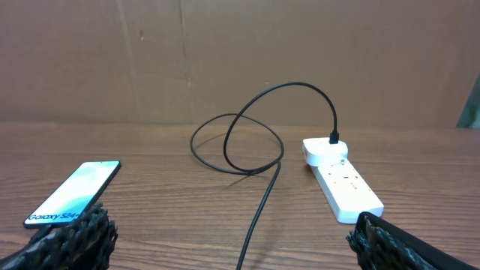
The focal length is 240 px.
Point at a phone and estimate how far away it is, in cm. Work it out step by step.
Location: (77, 193)
Edge pixels: (45, 225), (110, 161)
Apparent size = sqrt((110 - 45)^2 + (225 - 161)^2) = 91 px
True size ≈ 15.1 cm
Distance from the camera = focal length * true size / apparent size = 240 * 15.1 / 91 = 39.8 cm
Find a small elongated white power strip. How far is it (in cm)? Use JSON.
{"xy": [352, 199], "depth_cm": 33.5}
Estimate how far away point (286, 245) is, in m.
0.30
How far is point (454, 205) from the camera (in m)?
0.35
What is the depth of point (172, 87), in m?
0.62
